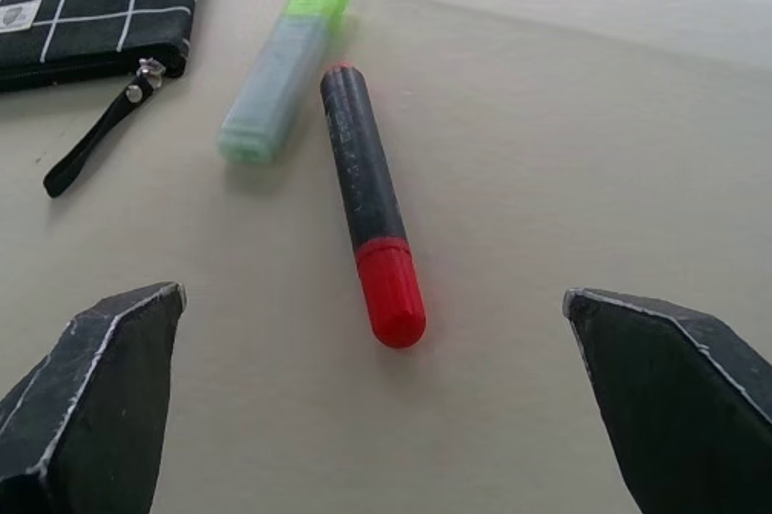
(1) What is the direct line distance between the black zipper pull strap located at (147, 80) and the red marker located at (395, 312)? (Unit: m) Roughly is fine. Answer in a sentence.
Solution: The direct distance between the black zipper pull strap located at (147, 80) and the red marker located at (395, 312) works out to 0.16 metres.
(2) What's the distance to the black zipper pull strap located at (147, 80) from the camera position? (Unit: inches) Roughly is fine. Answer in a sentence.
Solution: In this image, the depth of the black zipper pull strap located at (147, 80) is roughly 10 inches.
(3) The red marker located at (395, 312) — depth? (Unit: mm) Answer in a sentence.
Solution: The red marker located at (395, 312) lies at roughly 157 millimetres from the camera.
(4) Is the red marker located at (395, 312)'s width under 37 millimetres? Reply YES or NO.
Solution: YES
